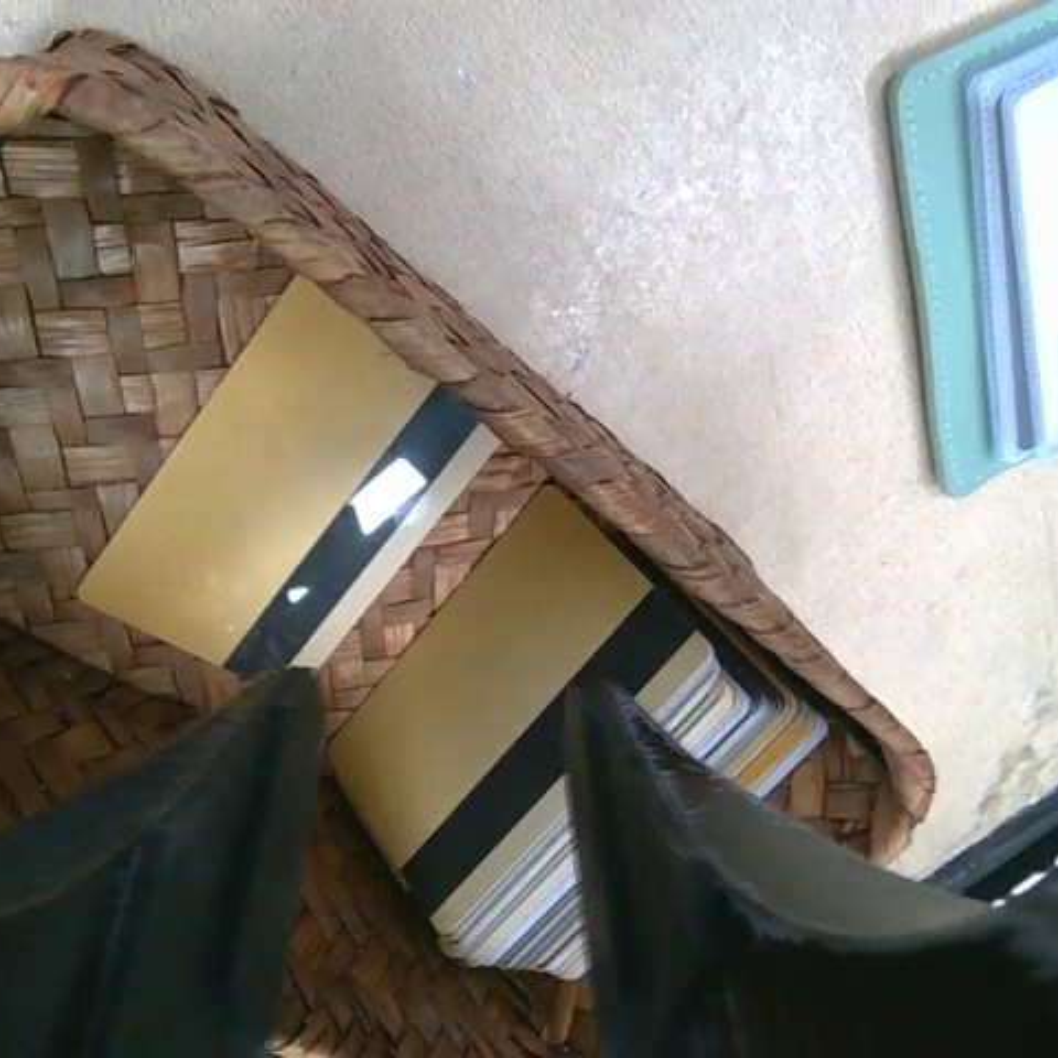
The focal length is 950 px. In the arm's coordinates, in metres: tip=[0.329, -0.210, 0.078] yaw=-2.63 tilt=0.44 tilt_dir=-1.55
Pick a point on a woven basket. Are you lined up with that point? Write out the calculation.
Woven basket: pixel (12, 402)
Where the gripper would land: (388, 515)
Error right in the image ≈ -0.070 m
Error up in the image ≈ 0.031 m
Image right, in the arm's axes = (cos(yaw), sin(yaw)) = (cos(-2.63), sin(-2.63)) = (-0.872, -0.490)
Image up, in the arm's axes = (-sin(yaw), cos(yaw)) = (0.490, -0.872)
Move = error right * image right + error up * image up = -0.070 * (-0.872, -0.490) + 0.031 * (0.490, -0.872) = (0.076, 0.007) m
New position = tip + move = (0.329, -0.210) + (0.076, 0.007) = (0.405, -0.203) m
Distance to move = sqrt(0.076^2 + 0.007^2) = 0.076 m
Lined up (within 0.02 m)? 0.076 >= 0.02, so no
